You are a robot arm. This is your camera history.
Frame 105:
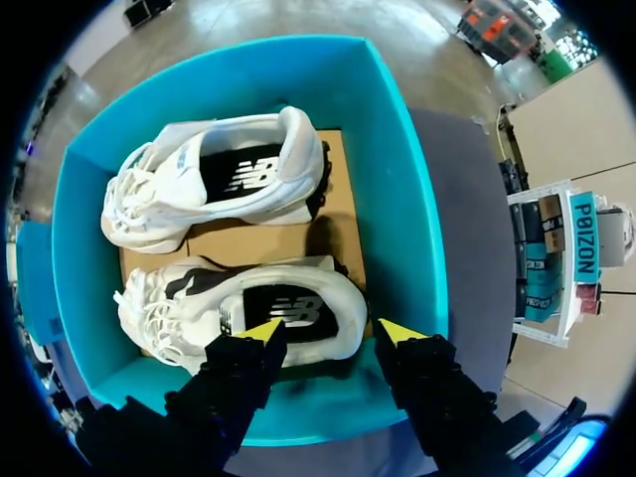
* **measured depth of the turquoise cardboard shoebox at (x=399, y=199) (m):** 0.136
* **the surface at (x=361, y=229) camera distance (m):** 0.232
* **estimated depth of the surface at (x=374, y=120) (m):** 0.143
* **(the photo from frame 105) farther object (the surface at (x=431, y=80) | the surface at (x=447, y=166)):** surface at (x=431, y=80)
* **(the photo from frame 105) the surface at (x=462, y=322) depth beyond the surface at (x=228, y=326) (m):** 0.140
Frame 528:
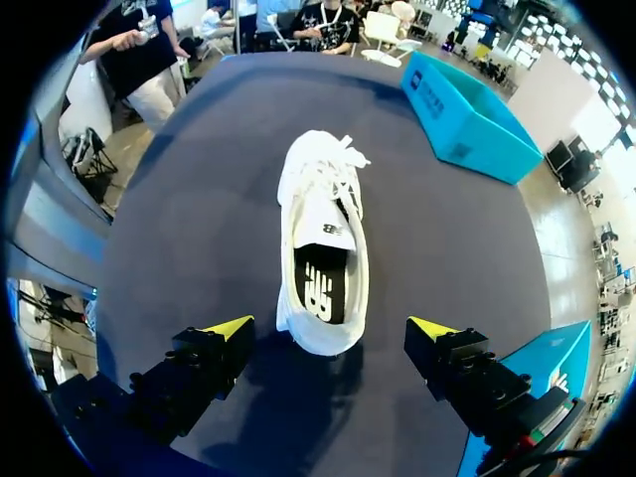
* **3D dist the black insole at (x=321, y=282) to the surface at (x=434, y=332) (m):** 0.147
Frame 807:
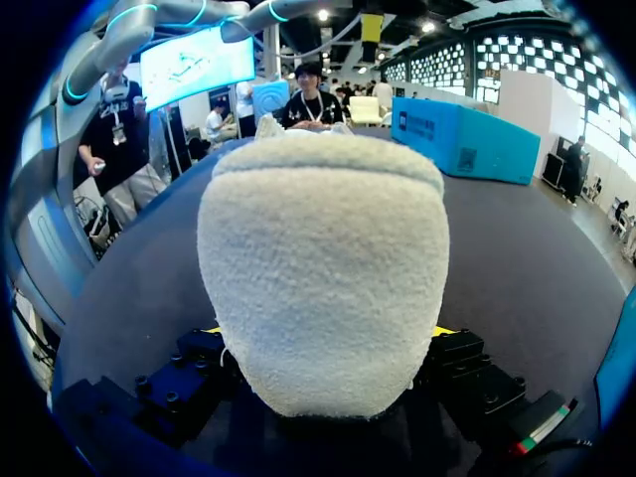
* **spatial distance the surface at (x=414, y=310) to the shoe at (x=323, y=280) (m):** 0.026
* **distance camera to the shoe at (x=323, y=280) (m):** 0.046
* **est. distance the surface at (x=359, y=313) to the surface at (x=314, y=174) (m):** 0.034
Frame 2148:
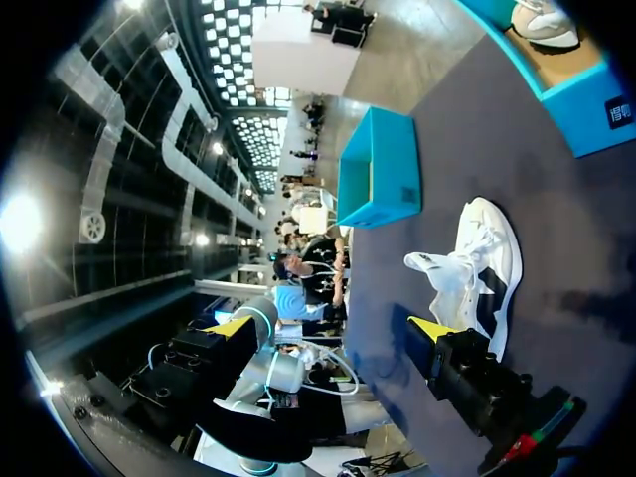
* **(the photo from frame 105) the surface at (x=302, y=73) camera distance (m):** 0.140
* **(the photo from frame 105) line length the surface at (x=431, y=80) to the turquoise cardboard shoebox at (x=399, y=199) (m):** 1.731
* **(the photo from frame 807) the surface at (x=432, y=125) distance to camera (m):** 0.350
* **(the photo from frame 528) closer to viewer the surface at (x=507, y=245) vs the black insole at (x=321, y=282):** black insole at (x=321, y=282)
